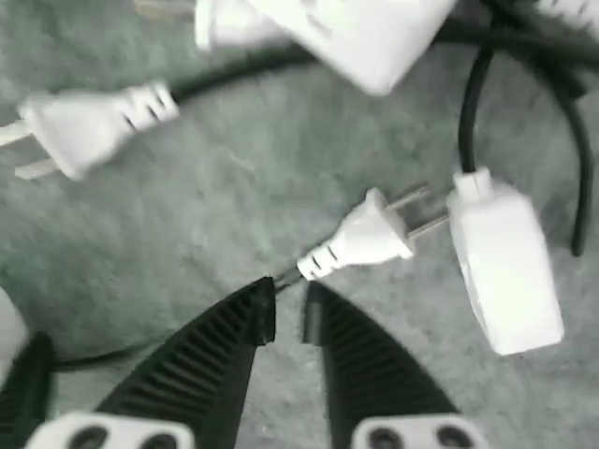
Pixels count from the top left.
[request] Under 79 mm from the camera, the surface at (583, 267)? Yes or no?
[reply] No
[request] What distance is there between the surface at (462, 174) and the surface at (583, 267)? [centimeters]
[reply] I get 6.7 cm.
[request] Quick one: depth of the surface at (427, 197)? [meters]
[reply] It's roughly 0.140 m from the lens.
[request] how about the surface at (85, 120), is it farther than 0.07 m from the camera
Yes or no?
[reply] Yes
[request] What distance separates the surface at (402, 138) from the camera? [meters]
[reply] 0.129 m or so.
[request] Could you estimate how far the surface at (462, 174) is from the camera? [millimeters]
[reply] Approximately 134 mm.
